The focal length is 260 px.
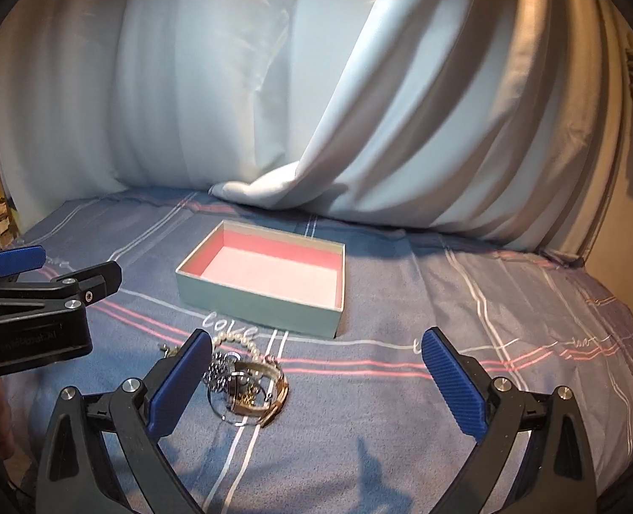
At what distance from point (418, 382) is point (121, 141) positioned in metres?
0.767

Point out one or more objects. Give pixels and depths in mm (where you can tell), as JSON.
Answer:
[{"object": "gold watch", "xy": [283, 392], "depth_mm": 214}, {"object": "open teal box", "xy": [249, 307], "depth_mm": 283}, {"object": "pearl bracelet", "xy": [237, 339]}]

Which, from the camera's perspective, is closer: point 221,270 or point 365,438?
point 365,438

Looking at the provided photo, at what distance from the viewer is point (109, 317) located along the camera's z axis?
240mm

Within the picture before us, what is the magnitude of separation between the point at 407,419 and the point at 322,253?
0.272 metres

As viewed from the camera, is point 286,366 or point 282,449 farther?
point 286,366

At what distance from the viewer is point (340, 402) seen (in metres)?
0.219

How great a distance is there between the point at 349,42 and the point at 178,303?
459 mm

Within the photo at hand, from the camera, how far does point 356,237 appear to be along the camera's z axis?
0.508 m

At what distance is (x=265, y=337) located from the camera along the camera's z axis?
28.4 centimetres

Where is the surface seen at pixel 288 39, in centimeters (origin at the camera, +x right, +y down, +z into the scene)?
(-4.8, -37.2, 33.0)

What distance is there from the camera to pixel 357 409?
0.213 meters

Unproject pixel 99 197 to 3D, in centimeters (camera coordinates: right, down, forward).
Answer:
(-61.3, -16.6, 53.2)

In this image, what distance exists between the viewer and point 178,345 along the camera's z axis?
239 mm

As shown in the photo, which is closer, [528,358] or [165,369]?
[165,369]

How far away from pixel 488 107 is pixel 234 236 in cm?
49.6

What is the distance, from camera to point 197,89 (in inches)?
15.39

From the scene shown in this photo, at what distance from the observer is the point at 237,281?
0.354 metres
